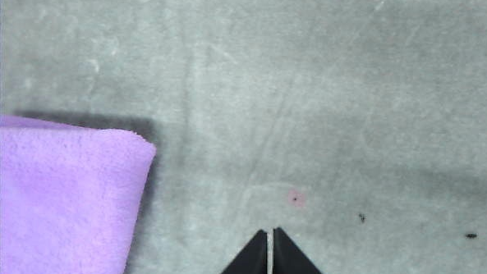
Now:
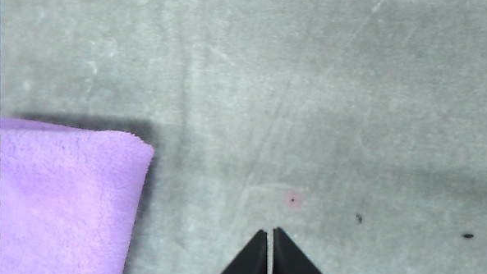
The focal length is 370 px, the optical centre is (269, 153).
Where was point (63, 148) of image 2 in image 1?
[65, 146]
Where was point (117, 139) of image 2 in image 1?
[119, 137]
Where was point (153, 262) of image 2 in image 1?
[155, 261]
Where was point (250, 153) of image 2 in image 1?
[253, 152]
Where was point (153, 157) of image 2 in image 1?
[155, 156]
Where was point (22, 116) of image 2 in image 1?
[23, 114]
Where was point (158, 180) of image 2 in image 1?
[159, 178]
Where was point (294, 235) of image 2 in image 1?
[296, 235]
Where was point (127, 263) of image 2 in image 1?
[129, 262]
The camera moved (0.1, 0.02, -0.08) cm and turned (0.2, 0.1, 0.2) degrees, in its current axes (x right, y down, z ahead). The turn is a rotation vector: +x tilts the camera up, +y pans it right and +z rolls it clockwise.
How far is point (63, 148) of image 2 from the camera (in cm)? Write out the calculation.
Match in image 1: (65, 146)
Lens distortion: small
Corrected for the turn = (65, 146) rotated by (-0.2, -0.1, -0.2) degrees = (64, 148)
Parallax in x = 64 - 63 = 1 px, too small to triangulate
Estimated depth ≈ 19.2 cm
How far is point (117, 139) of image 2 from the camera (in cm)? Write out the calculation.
Match in image 1: (119, 137)
Lens distortion: small
Corrected for the turn = (119, 137) rotated by (-0.2, -0.1, -0.2) degrees = (118, 139)
Parallax in x = 118 - 117 = 1 px, too small to triangulate
Estimated depth ≈ 19.9 cm
